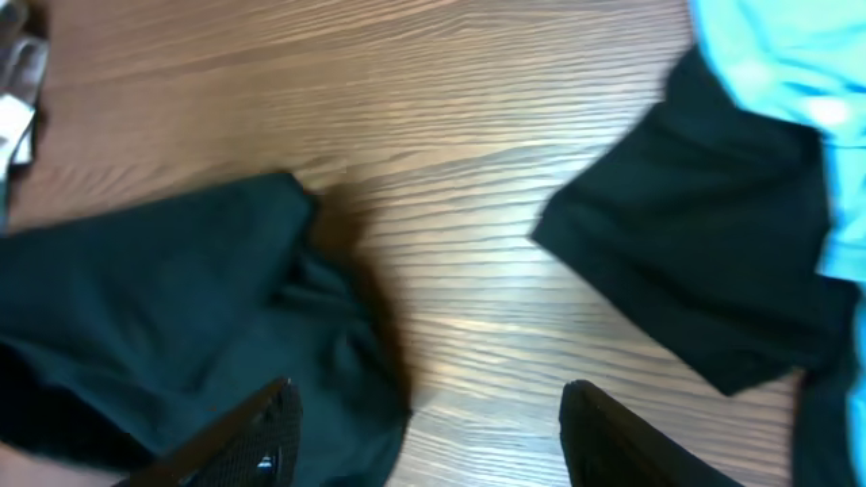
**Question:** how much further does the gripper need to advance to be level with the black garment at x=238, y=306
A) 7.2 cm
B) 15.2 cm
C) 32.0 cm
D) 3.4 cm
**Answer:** B

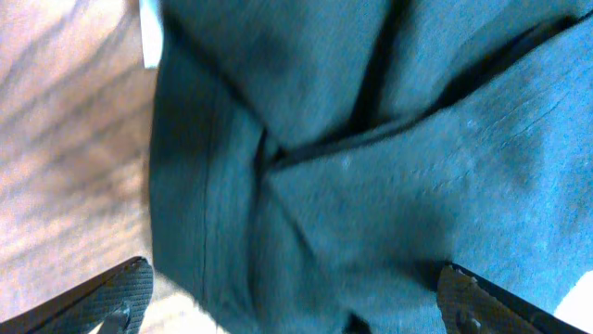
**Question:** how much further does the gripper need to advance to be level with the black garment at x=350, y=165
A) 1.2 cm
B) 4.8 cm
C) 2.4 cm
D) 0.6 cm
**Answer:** C

